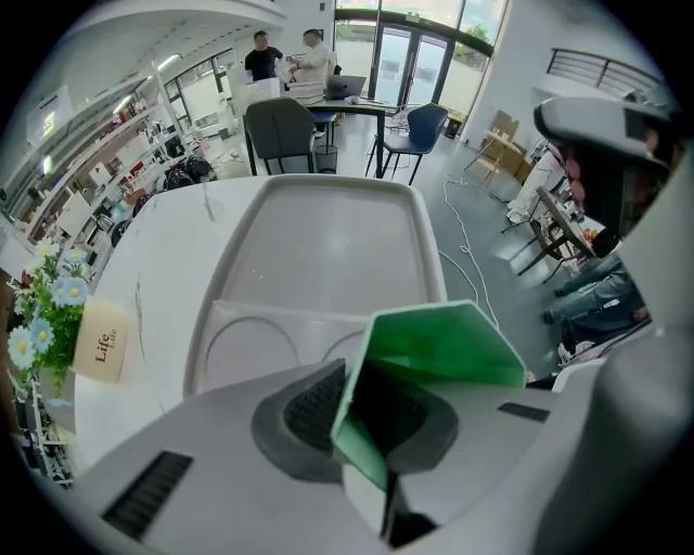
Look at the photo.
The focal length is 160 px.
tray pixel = (325, 233)
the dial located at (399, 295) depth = No dial in this image
